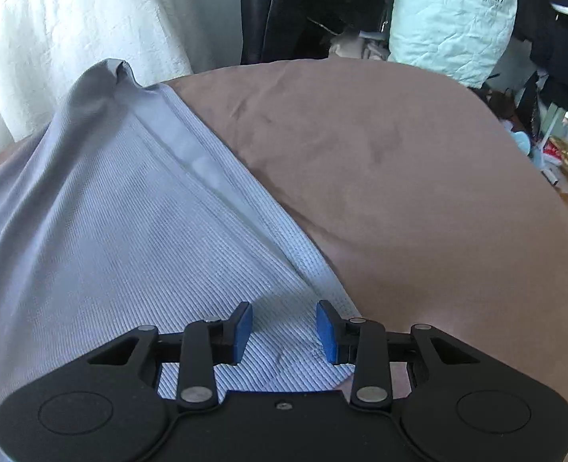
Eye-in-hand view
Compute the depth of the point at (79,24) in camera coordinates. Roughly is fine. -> Approximately 44 cm.
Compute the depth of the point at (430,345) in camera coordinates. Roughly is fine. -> Approximately 7 cm.
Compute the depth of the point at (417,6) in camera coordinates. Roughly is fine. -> Approximately 48 cm.
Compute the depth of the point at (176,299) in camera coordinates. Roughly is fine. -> Approximately 14 cm.
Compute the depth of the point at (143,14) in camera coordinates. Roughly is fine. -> Approximately 48 cm.
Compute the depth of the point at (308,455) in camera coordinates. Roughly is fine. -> Approximately 4 cm.
